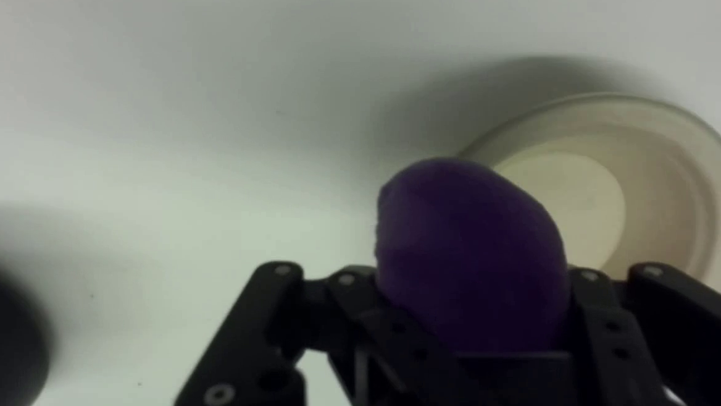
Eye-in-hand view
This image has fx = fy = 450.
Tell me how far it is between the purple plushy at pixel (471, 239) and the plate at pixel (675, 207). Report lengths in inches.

5.9

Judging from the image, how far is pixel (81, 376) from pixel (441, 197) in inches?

10.4

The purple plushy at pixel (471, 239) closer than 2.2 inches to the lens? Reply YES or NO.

NO

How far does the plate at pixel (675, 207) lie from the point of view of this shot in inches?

8.4

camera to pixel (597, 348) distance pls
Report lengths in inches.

3.6

